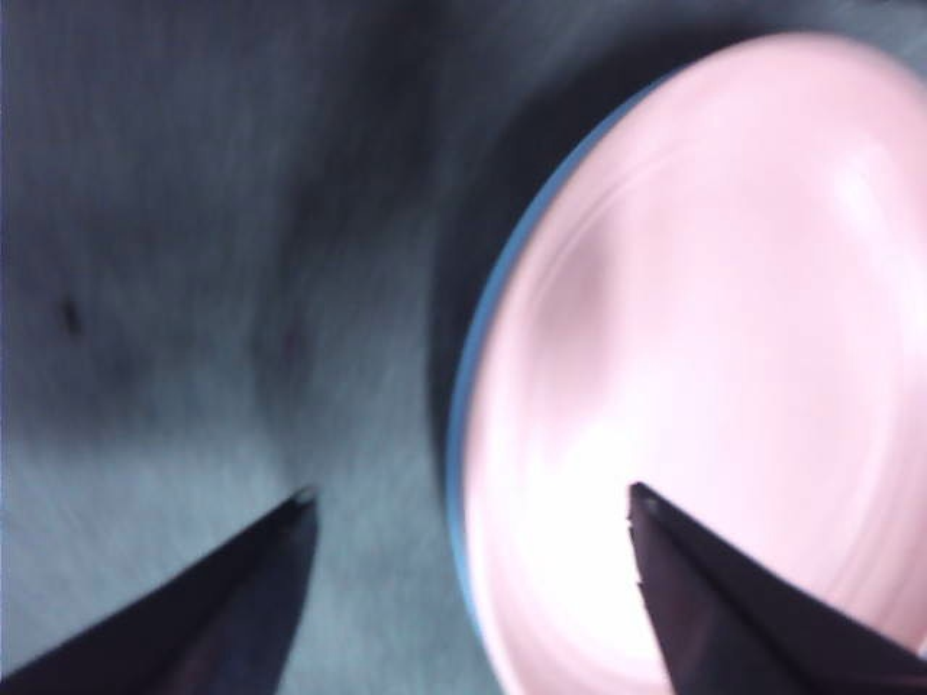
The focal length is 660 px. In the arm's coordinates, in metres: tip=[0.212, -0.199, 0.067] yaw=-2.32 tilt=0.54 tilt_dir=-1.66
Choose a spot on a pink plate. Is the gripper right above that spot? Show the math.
Pink plate: at (706, 336)
Where the gripper would land: (395, 457)
Gap right in the image ≈ 0.092 m
Gap up in the image ≈ 0.030 m
Image right, in the arm's axes = (cos(yaw), sin(yaw)) = (cos(-2.32), sin(-2.32)) = (-0.681, -0.732)
Image up, in the arm's axes = (-sin(yaw), cos(yaw)) = (0.732, -0.681)
Move = gap right * image right + gap up * image up = 0.092 * (-0.681, -0.732) + 0.030 * (0.732, -0.681) = (-0.041, -0.088) m
Goal = tip + move = (0.212, -0.199) + (-0.041, -0.088) = (0.171, -0.287) m
Distance to move = sqrt((-0.041)^2 + (-0.088)^2) = 0.097 m
Lined up (within 0.02 m)? 0.097 >= 0.02, so no
